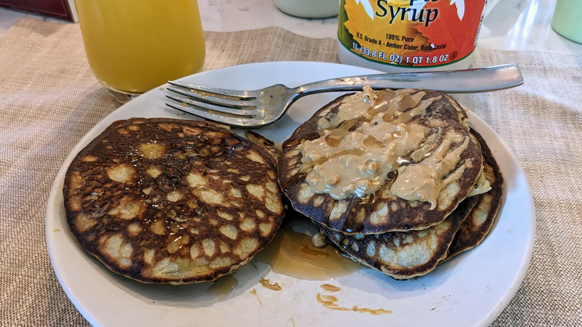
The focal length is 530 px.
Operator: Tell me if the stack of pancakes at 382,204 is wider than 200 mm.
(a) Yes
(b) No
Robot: b
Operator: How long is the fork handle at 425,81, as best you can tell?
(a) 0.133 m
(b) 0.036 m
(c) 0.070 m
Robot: a
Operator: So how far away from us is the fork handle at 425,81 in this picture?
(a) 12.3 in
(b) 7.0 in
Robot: a
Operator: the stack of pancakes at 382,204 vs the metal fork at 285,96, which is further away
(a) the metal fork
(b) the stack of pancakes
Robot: a
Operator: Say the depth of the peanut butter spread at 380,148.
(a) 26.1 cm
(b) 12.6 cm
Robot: a
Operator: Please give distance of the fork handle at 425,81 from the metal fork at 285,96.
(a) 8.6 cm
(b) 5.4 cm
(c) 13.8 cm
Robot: a
